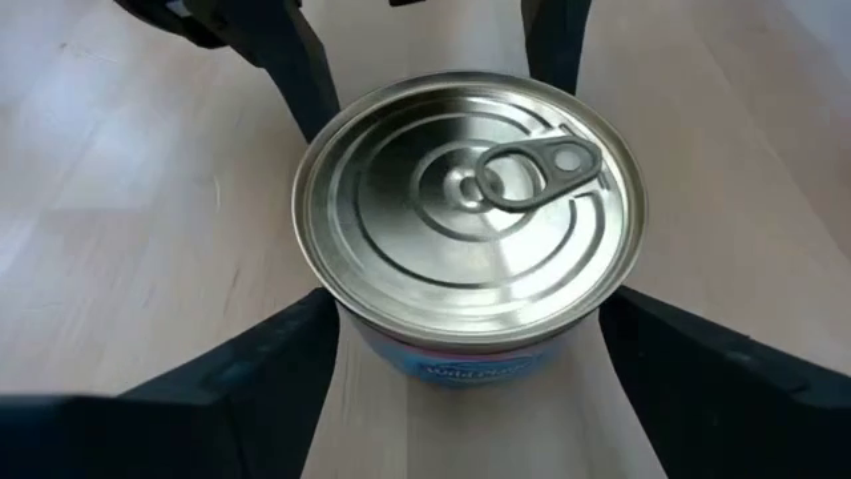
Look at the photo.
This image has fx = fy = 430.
[INFO] the can at <471, 197> vertical alignment error from the gripper's centerline, hand camera (centimeters): 2.8 up
[INFO] camera depth of the can at <471, 197> (centimeters): 10.8
